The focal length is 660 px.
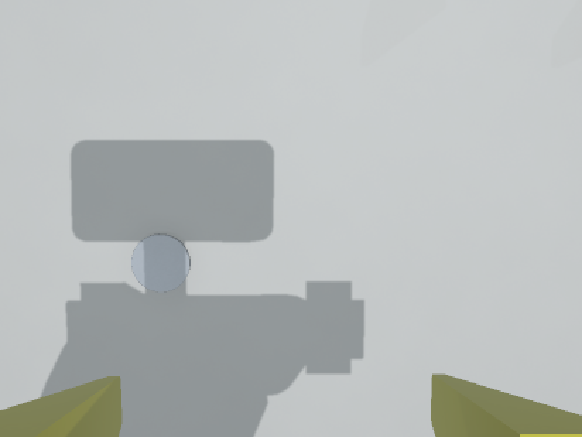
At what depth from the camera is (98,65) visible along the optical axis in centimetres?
25.4

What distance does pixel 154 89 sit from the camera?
0.838 feet

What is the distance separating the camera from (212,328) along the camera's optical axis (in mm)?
273

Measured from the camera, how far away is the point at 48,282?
0.884ft

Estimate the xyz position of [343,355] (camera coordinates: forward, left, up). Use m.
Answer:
(0.275, -0.022, -0.056)

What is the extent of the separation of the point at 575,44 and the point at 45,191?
0.213 metres

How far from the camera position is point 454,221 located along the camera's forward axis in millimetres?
265

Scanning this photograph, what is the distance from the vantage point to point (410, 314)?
272mm

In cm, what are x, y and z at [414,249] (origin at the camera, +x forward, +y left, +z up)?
(26.7, -4.9, -1.2)

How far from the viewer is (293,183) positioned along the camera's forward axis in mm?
262

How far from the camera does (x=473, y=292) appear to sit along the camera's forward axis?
27.0 cm

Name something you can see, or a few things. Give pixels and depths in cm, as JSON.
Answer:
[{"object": "coin", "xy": [160, 262], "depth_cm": 26.6}]
